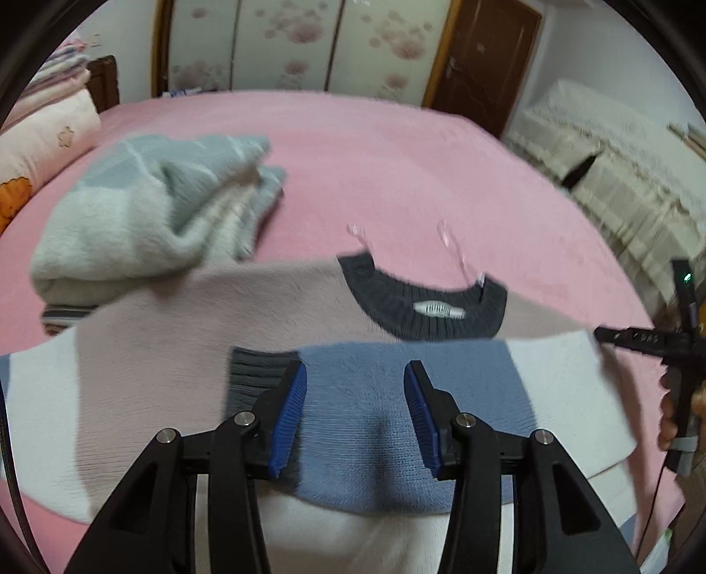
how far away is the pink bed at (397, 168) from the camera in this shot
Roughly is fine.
0.41 metres.

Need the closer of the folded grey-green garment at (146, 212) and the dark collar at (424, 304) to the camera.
The folded grey-green garment.

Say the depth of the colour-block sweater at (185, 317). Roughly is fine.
0.14 metres.

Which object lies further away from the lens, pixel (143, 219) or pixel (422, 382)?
Pixel (143, 219).

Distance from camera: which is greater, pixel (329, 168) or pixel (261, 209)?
Pixel (329, 168).

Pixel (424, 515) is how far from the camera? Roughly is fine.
0.11 metres.

